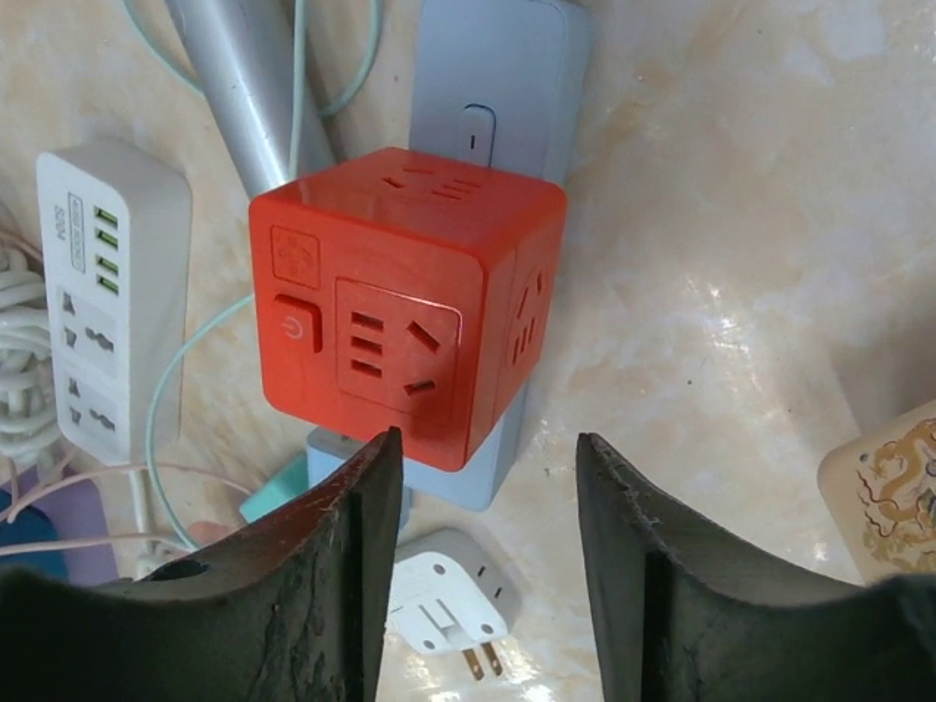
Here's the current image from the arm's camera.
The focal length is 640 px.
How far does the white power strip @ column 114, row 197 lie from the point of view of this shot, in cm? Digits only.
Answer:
23.9
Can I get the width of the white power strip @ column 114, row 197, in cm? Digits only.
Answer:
6.0
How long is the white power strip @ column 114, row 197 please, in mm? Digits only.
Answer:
153
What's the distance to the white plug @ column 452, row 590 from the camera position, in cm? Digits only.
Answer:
28.4
